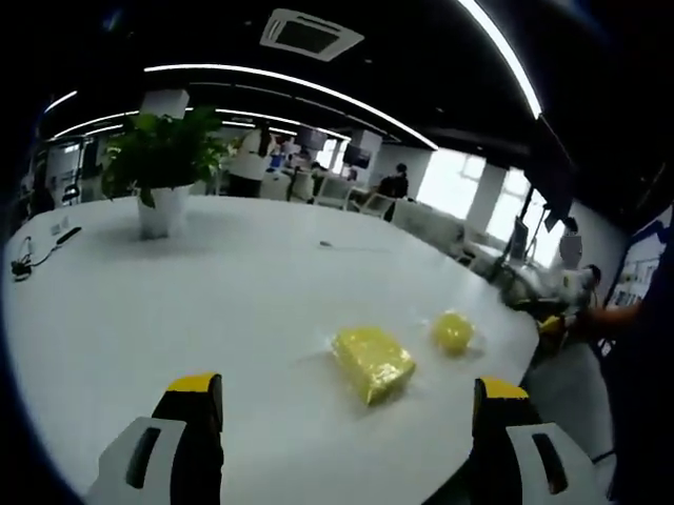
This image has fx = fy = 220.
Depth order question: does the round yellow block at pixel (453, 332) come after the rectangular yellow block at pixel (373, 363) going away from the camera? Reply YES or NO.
YES
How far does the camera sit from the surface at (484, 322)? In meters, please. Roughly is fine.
0.49 meters
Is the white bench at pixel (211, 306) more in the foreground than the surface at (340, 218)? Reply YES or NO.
YES
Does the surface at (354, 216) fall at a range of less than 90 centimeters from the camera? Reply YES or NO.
NO
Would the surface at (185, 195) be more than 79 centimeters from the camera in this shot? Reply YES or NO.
NO
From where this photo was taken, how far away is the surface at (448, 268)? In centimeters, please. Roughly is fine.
82 centimeters
